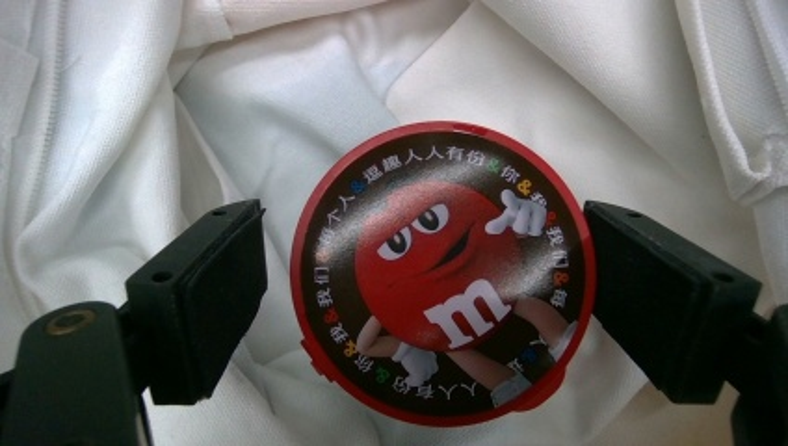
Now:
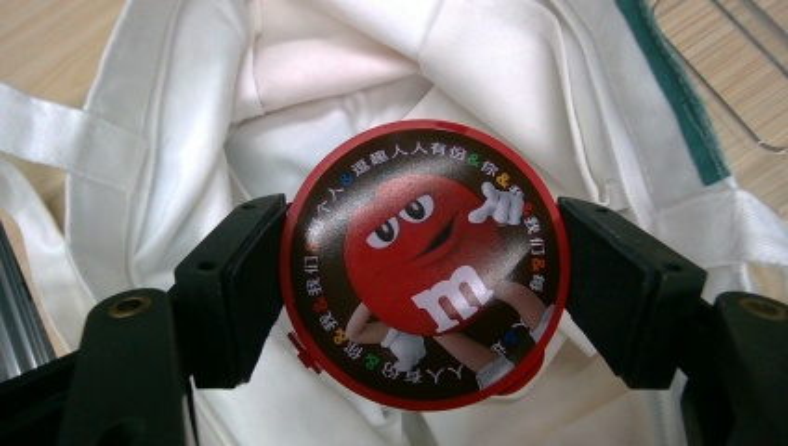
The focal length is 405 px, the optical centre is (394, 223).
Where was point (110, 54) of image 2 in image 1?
out of view
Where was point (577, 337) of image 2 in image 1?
hidden
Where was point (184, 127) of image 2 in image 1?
[104, 42]
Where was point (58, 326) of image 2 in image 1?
out of view
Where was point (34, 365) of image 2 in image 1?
out of view
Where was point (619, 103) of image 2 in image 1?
out of view
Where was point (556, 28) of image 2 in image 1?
out of view
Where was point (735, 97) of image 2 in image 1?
out of view
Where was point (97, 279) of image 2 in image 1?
out of view
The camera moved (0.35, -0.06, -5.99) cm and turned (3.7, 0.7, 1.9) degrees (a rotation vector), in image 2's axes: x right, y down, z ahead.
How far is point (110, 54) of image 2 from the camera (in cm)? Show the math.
Match in image 1: out of view, so can't triangulate
Depth by eye ≈ 15.4 cm
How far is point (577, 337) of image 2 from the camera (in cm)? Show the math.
Match in image 1: hidden, so can't triangulate
Depth by eye ≈ 17.2 cm
